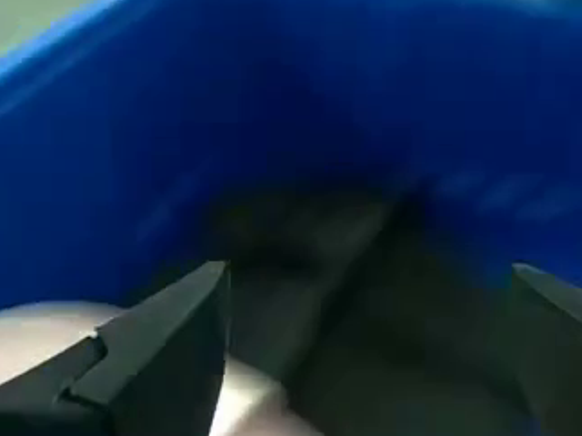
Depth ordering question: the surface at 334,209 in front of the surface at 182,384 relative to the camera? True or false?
false
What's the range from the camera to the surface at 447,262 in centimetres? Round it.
39
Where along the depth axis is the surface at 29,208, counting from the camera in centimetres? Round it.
26
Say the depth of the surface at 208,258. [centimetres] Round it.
38
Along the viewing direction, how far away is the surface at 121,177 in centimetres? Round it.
31
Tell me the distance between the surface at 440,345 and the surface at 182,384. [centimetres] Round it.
29
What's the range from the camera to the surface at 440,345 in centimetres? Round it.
35
